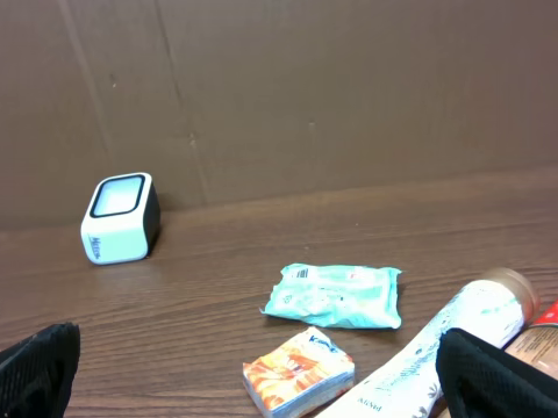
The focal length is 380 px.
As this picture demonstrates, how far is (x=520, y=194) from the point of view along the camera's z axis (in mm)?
531

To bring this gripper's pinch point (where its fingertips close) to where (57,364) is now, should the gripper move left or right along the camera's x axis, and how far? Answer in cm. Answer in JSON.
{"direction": "left", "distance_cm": 4.6}

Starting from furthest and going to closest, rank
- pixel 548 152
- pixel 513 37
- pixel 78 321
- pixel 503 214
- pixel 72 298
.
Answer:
1. pixel 548 152
2. pixel 513 37
3. pixel 503 214
4. pixel 72 298
5. pixel 78 321

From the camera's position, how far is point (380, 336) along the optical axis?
33.7cm

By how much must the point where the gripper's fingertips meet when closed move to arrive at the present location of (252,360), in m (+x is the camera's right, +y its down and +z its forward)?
(-0.018, 0.099, 0.236)

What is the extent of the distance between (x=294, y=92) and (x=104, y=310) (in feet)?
1.340

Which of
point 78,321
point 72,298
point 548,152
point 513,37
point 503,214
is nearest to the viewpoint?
point 78,321

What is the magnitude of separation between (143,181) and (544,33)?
61.1 cm

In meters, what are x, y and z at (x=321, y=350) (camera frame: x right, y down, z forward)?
(0.032, 0.109, 0.293)

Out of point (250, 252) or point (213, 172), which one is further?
point (213, 172)

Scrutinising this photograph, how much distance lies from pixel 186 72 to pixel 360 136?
11.53 inches

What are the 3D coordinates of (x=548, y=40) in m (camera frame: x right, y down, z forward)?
(0.377, -0.237, 0.545)

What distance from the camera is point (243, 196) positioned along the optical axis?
0.664 m

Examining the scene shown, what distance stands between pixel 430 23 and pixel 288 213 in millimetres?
337

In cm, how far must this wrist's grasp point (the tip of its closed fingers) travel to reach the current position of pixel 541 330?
27.8

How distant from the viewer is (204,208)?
2.138 feet

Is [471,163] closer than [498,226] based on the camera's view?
No

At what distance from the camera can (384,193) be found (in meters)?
0.600

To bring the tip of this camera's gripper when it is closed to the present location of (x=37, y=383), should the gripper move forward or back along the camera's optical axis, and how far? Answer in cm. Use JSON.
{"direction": "back", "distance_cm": 1.8}

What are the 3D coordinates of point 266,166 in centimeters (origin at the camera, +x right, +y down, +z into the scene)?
(-2.2, -7.2, 63.9)

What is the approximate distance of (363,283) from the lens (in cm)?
36.2

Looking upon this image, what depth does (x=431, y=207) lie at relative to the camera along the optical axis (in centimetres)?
53.7

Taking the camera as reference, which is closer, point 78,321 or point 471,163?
point 78,321

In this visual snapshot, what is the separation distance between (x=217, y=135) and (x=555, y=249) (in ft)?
1.550

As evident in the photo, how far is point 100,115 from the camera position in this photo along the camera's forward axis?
60.7 cm

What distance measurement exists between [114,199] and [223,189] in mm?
188

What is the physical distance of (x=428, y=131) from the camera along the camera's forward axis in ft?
1.990
